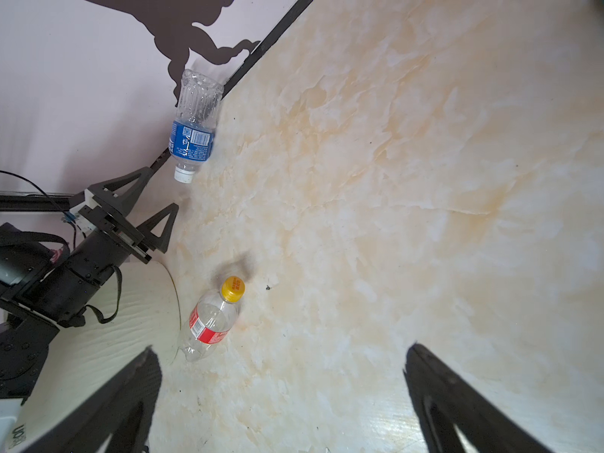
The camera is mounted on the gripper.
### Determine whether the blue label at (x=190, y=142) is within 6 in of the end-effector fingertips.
no

